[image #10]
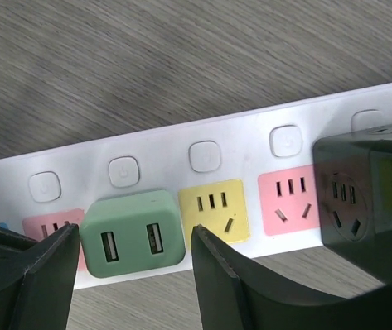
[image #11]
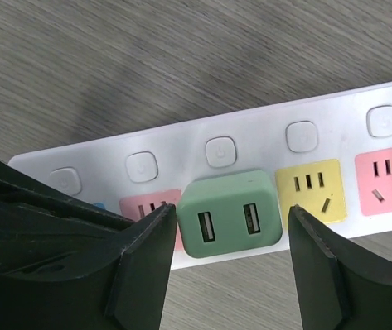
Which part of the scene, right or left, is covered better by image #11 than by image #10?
left
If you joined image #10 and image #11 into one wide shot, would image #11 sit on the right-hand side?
no
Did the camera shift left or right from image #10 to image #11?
left
